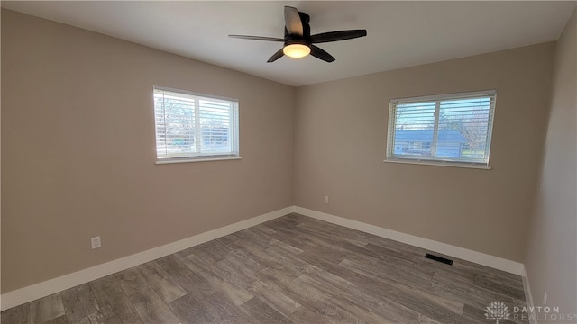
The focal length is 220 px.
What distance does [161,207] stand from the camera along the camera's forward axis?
273 cm

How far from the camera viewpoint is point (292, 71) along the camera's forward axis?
3301mm

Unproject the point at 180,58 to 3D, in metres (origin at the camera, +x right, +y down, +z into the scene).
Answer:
(-1.33, -1.29, 2.76)

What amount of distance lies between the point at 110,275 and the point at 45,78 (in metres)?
1.98

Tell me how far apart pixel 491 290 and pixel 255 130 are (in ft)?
11.3

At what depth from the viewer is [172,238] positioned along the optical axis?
9.34 feet

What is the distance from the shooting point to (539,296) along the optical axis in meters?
1.73

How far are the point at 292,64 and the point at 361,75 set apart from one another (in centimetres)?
115

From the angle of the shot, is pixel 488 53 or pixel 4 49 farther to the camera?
pixel 488 53

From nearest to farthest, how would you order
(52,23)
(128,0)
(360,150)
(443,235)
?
(128,0) < (52,23) < (443,235) < (360,150)

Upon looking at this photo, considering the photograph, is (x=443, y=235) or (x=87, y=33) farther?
(x=443, y=235)

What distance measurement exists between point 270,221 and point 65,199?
2684mm

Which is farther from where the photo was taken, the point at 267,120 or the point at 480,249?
the point at 267,120

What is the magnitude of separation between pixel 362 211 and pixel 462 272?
139 centimetres

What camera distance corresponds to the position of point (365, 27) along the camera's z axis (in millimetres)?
1999

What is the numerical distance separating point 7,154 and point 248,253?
2.40 metres

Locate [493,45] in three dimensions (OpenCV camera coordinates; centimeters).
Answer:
(211, -120, 229)

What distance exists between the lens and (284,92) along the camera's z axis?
4113mm

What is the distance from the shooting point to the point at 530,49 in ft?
7.42

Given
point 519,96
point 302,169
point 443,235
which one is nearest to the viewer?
point 519,96

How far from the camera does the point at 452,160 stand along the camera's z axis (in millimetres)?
2795

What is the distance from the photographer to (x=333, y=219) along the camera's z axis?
393 centimetres

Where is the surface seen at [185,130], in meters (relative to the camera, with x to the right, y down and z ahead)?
(-1.34, -0.42, 2.90)
